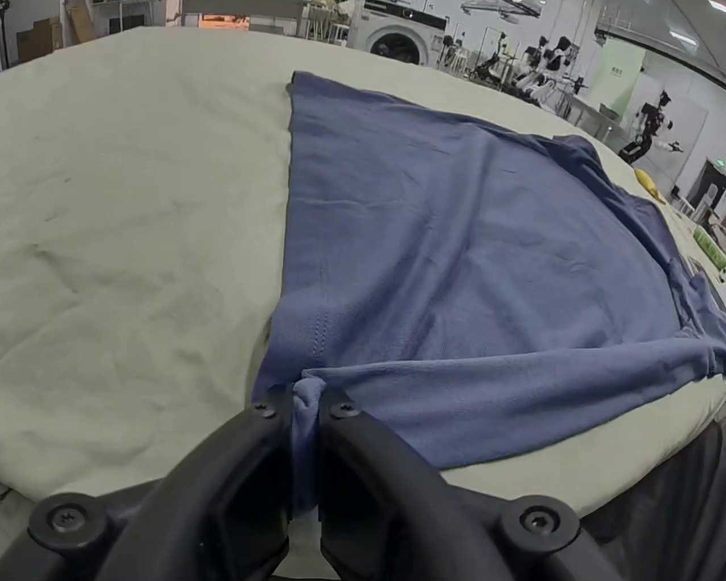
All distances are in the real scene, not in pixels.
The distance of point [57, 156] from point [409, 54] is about 2328 millimetres.
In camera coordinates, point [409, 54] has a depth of 1822 millimetres.
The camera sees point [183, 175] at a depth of 173 millimetres.
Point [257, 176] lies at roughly 196 millimetres from the camera.
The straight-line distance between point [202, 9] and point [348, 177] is 2036 millimetres.
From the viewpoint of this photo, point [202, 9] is 1220 millimetres away.
